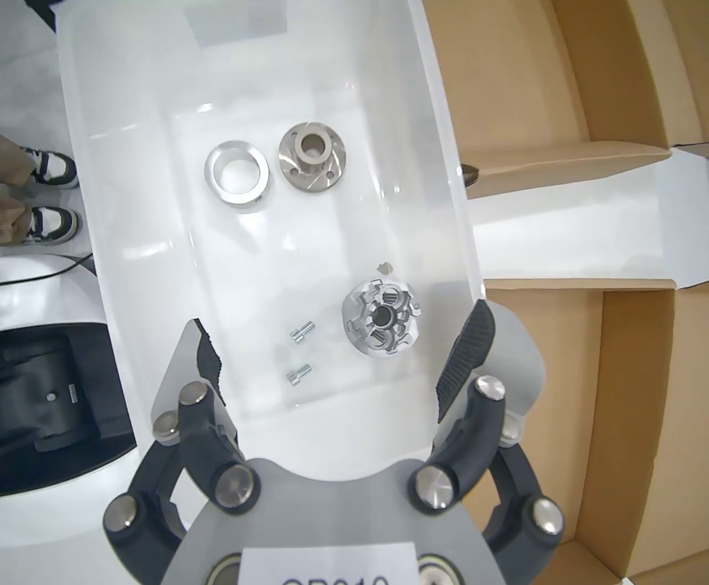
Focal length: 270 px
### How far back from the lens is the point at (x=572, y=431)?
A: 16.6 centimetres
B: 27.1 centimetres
B

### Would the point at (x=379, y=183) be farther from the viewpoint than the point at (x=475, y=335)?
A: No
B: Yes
B

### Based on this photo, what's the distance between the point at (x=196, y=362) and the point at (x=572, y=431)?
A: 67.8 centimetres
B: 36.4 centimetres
B

